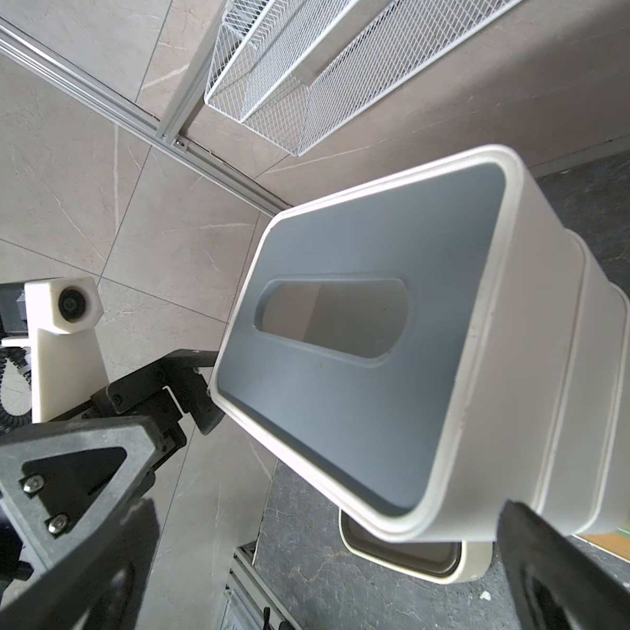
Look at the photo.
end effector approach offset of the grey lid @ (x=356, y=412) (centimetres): 3.9
